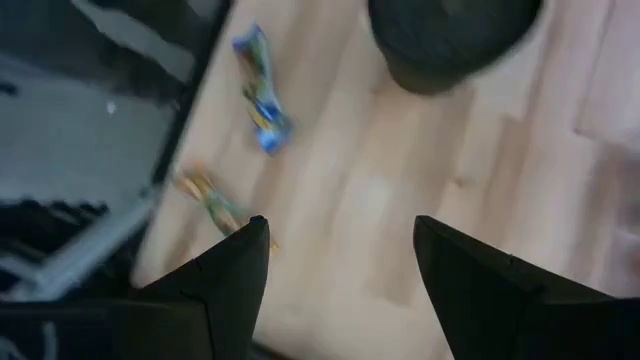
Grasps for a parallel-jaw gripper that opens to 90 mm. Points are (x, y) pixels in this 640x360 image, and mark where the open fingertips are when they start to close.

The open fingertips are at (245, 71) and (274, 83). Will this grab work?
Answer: No

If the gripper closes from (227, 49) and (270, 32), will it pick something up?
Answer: No

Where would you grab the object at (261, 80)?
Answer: [[241, 96], [285, 79]]

